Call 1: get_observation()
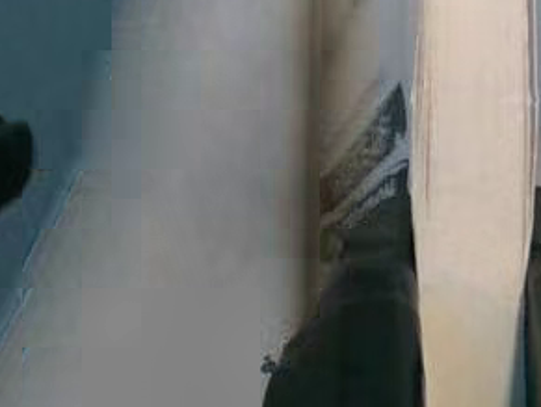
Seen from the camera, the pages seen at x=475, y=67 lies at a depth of 85 millimeters.
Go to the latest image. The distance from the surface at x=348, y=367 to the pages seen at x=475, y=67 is 38 millimeters.
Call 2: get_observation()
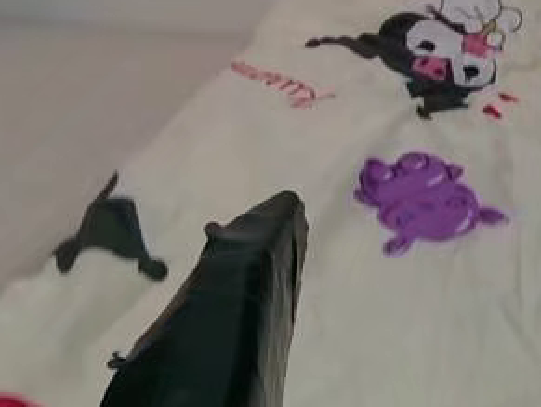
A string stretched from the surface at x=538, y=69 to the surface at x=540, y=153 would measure 190 millimeters.
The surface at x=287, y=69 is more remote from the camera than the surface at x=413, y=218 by 238 millimeters.
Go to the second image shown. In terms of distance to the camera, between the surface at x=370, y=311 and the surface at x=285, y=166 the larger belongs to the surface at x=285, y=166.
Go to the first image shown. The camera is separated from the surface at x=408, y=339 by 72 millimeters.
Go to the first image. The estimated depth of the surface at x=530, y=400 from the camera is 75 millimeters.
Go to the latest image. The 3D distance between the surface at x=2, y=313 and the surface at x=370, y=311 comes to 211 millimeters.
